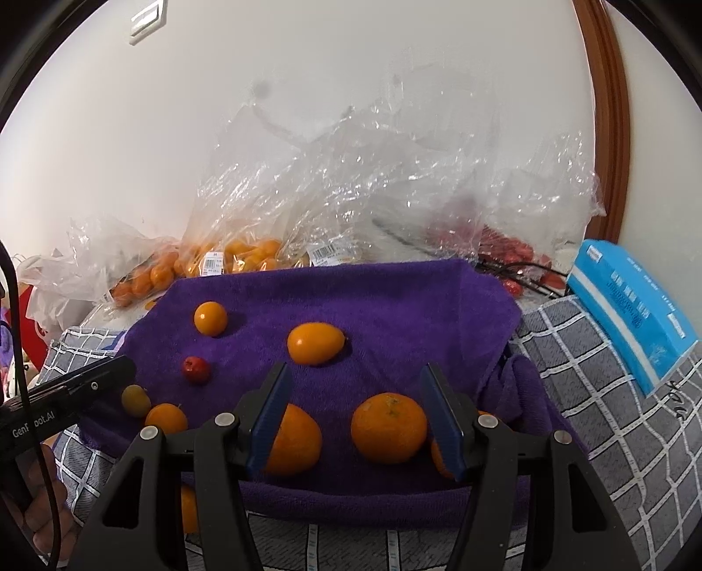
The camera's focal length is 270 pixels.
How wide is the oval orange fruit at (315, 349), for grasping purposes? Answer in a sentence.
The oval orange fruit at (315, 349) is approximately 4.3 centimetres in width.
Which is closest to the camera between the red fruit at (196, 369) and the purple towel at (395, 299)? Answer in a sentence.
The red fruit at (196, 369) and the purple towel at (395, 299) differ in depth, and the closer of them is the red fruit.
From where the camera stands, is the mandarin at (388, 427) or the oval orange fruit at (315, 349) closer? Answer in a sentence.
Of the oval orange fruit at (315, 349) and the mandarin at (388, 427), the one nearer the lens is the mandarin.
